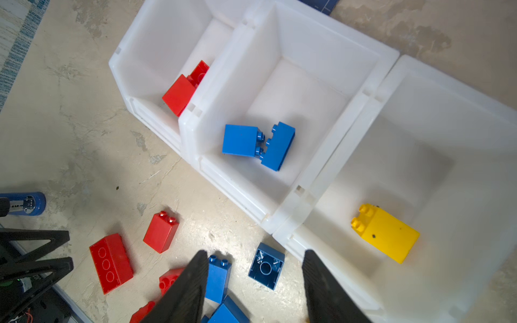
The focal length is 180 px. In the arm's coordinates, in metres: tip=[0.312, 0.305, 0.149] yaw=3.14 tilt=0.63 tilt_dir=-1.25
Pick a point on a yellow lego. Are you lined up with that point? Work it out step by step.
Yellow lego: at (385, 235)
Going straight down, the gripper lands at: (273, 226)
Error right in the picture ≈ 0.102 m
Error up in the picture ≈ -0.006 m
Picture right, in the arm's axes = (cos(yaw), sin(yaw)) = (cos(3.14), sin(3.14)) = (-1.000, 0.002)
Picture up, in the arm's axes = (-sin(yaw), cos(yaw)) = (-0.002, -1.000)
Move = error right × picture right + error up × picture up = 0.102 × (-1.000, 0.002) + (-0.006) × (-0.002, -1.000) = (-0.102, 0.006) m
Goal = tip + move = (0.312, 0.305) + (-0.102, 0.006) = (0.210, 0.311) m
Distance to move = √((-0.102)² + 0.006²) = 0.102 m
Lined up (within 0.02 m)? 0.102 ≥ 0.02, so no
